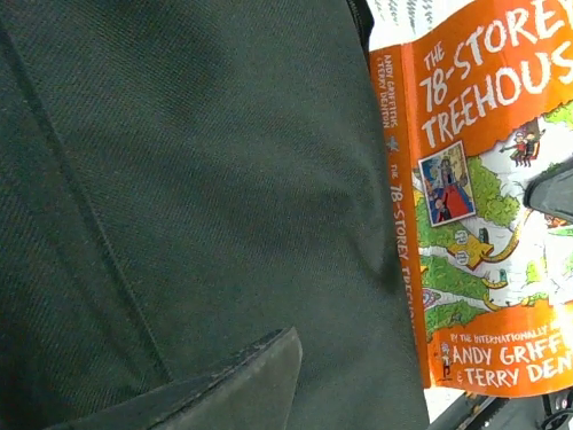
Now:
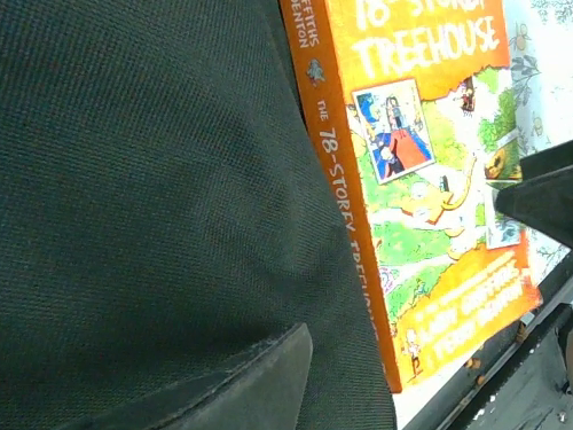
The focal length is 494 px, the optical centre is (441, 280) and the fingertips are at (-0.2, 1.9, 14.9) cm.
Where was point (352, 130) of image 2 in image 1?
[414, 186]
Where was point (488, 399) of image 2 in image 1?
[483, 424]
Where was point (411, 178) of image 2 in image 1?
[456, 226]
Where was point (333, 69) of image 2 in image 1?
[405, 144]
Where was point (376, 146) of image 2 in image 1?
[432, 198]
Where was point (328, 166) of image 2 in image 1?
[393, 211]
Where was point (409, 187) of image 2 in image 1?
[454, 233]
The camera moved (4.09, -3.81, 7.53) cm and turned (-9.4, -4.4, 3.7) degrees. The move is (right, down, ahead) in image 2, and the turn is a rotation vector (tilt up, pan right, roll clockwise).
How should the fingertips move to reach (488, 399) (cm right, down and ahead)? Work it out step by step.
In image 1: (483, 424)
Lens distortion: small
Corrected for the turn = (483, 424) rotated by (9.4, 4.4, -3.7) degrees = (526, 336)
Disparity in y = 336 - 399 = -63 px
Pixels from centre = 336 - 280 = 56 px
Depth = (focal length * move down - pixels from centre * move ahead) / disparity = (494 * (-3.81) - 56 * 7.53) / (-63) = (-1882.14 - 421.68) / (-63) = -2303.82 / (-63) = 36.6 cm
Right of the camera = (x - centre x) * depth / focal length = (488 - 441) * 36.6 / 494 = 3.5 cm
Down from the camera = (y - centre y) * depth / focal length = (399 - 280) * 36.6 / 494 = 8.8 cm
From the fingertips = (right, down, depth) - fingertips = (3.5, 8.8, 36.6) - (-0.2, 1.9, 14.9) = (3.7, 6.9, 21.7) cm
Between the fingers? no
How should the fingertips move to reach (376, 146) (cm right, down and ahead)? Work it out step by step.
In image 1: (432, 198)
Lens distortion: small
Corrected for the turn = (432, 198) rotated by (9.4, 4.4, -3.7) degrees = (462, 111)
Disparity in x = 462 - 376 = 86 px
Pixels from centre = 462 - 441 = 21 px
Depth = (focal length * move right - pixels from centre * move ahead) / disparity = (494 * 4.09 - 21 * 7.53) / 86 = (2020.46 - 158.13) / 86 = 1862.33 / 86 = 21.7 cm
Right of the camera = (x - centre x) * depth / focal length = (376 - 441) * 21.7 / 494 = -2.9 cm
Down from the camera = (y - centre y) * depth / focal length = (146 - 280) * 21.7 / 494 = -5.9 cm
From the fingertips = (right, down, depth) - fingertips = (-2.9, -5.9, 21.7) - (-0.2, 1.9, 14.9) = (-2.7, -7.8, 6.8) cm
Between the fingers? no
